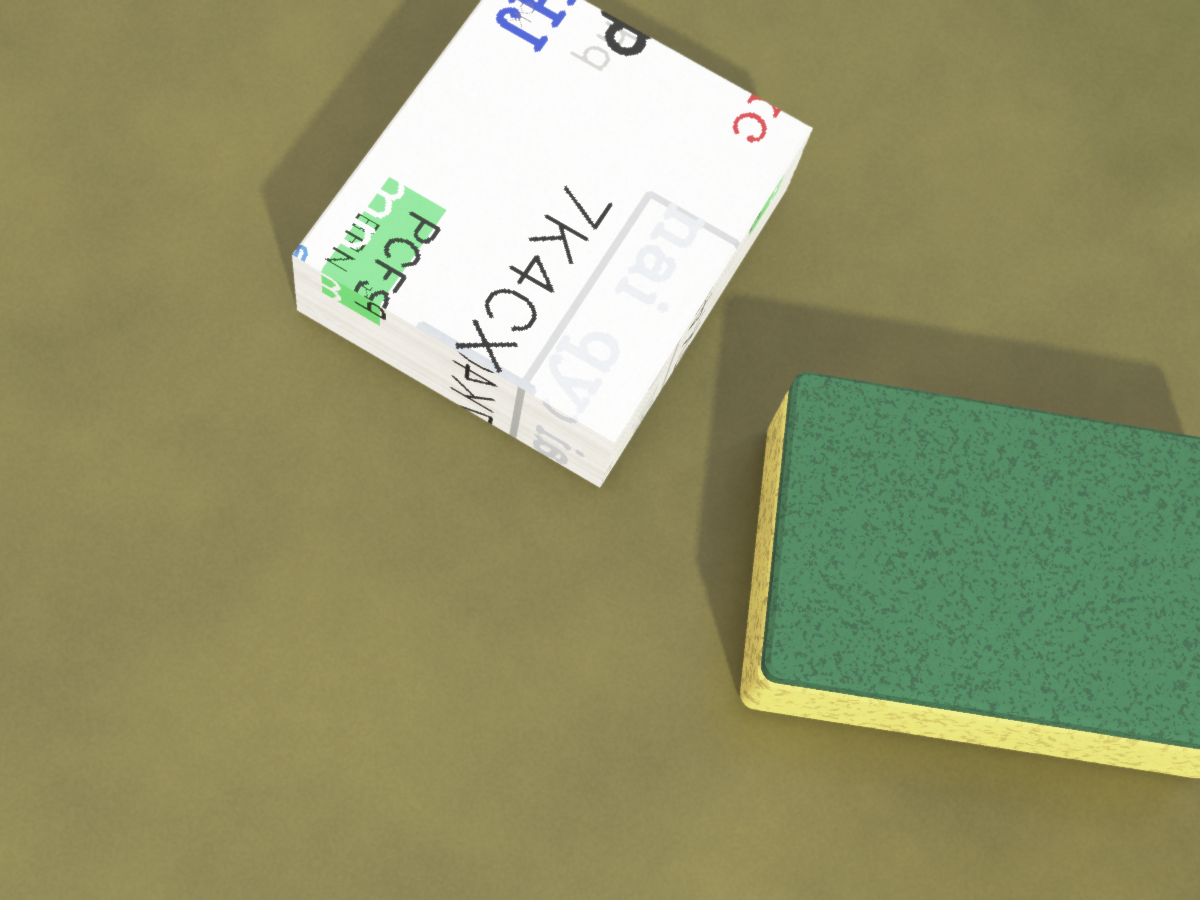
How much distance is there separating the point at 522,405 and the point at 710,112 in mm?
75

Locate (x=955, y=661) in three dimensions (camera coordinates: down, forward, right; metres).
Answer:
(0.040, 0.350, 0.067)

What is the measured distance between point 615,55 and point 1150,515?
14.4 cm

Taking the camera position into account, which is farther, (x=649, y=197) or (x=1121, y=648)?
(x=649, y=197)

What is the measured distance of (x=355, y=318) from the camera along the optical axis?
377mm

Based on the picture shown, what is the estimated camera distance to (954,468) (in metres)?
0.36

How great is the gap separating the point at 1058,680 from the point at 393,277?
149 millimetres

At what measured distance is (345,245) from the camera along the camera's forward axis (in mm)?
368

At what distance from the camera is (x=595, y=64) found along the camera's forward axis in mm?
389

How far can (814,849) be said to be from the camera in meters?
0.36

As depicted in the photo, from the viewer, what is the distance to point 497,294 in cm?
36.8

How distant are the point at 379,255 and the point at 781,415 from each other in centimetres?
8.6

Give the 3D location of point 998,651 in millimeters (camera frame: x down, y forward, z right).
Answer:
(38, 351, 75)

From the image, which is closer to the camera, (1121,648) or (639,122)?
(1121,648)

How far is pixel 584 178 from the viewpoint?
379 millimetres

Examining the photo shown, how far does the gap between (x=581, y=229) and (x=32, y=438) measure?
0.12 meters

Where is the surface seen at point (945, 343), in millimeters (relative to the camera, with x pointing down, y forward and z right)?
(-23, 406, 75)

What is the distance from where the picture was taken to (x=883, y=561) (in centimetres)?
35.5

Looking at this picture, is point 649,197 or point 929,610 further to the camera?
point 649,197

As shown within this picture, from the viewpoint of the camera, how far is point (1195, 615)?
35.9cm

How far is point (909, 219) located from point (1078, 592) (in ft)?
0.33
